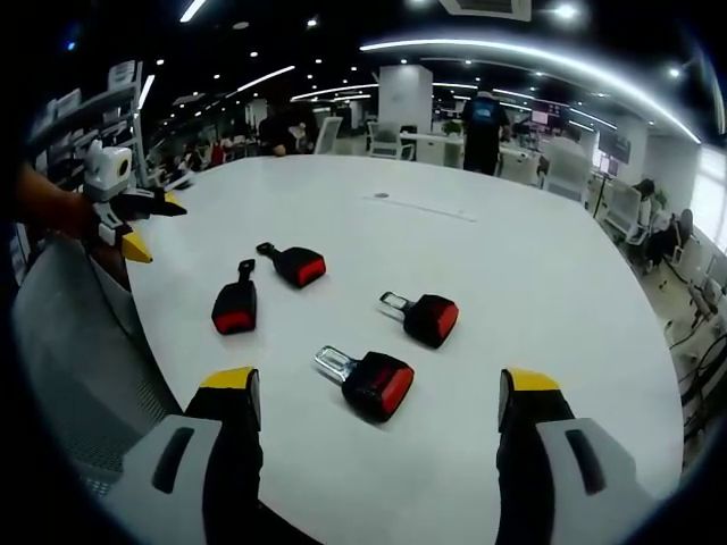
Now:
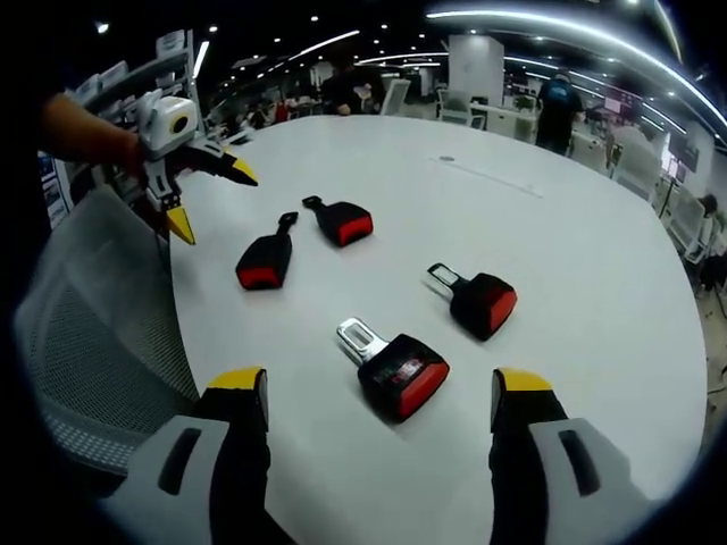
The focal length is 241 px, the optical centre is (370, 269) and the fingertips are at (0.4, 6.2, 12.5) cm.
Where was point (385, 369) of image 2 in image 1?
[365, 379]
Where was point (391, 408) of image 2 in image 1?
[375, 410]
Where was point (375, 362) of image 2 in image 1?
[354, 377]
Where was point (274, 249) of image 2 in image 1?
[242, 294]
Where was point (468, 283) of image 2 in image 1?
[415, 304]
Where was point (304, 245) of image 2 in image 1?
[267, 289]
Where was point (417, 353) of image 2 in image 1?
[387, 363]
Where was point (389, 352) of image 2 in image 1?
[363, 367]
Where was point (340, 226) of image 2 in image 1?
[298, 269]
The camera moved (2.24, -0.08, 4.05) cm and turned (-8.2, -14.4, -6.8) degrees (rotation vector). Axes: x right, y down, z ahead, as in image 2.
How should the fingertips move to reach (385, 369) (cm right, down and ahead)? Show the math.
Match in image 1: (365, 379)
Lens distortion: too large to triangulate
Depth by eye: about 14.5 cm
Right of the camera: about 1.0 cm
Down from the camera: about 6.4 cm
Offset = (right, down, depth) - fingertips = (1.0, 6.4, 14.5) - (0.4, 6.2, 12.5) = (0.6, 0.2, 2.0) cm
Is that point where the fingertips would close? no
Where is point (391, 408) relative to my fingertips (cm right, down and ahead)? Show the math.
Match in image 1: (375, 410)
Lens distortion: too large to triangulate
Depth by eye: about 13.6 cm
Right of the camera: about 1.4 cm
Down from the camera: about 8.9 cm
Offset = (right, down, depth) - fingertips = (1.4, 8.9, 13.6) - (0.4, 6.2, 12.5) = (1.0, 2.7, 1.1) cm
Is that point where the fingertips would close? no
